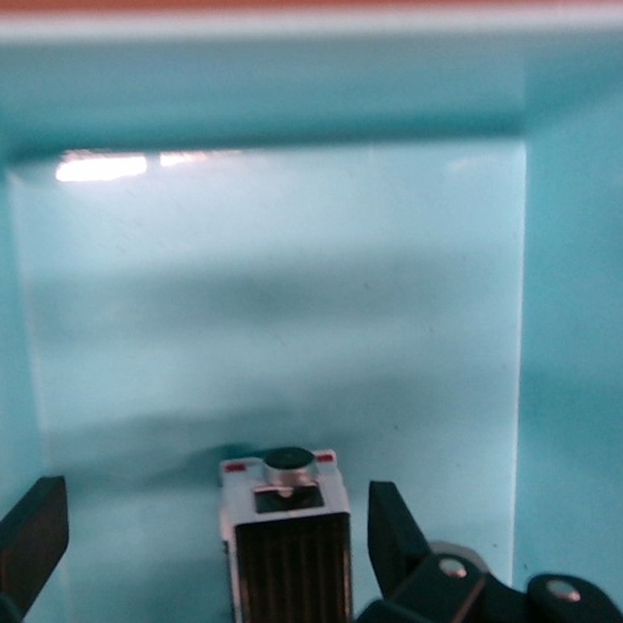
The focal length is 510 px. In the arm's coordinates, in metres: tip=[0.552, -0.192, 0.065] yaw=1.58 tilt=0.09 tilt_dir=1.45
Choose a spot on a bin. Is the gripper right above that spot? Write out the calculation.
Bin: pixel (144, 249)
Spot straight below the gripper: (217, 421)
Offset right in the picture ≈ -0.028 m
Offset up in the picture ≈ 0.078 m
Picture right, in the arm's axes = (cos(yaw), sin(yaw)) = (cos(1.58), sin(1.58)) = (-0.009, 1.000)
Picture up, in the arm's axes = (-sin(yaw), cos(yaw)) = (-1.000, -0.009)
Move = offset right * picture right + offset up * picture up = -0.028 * (-0.009, 1.000) + 0.078 * (-1.000, -0.009) = (-0.078, -0.029) m
Target = tip + move = (0.552, -0.192) + (-0.078, -0.029) = (0.474, -0.221) m
Length of the move = sqrt((-0.078)^2 + (-0.029)^2) = 0.083 m
Lined up (within 0.02 m)? 0.083 >= 0.02, so no
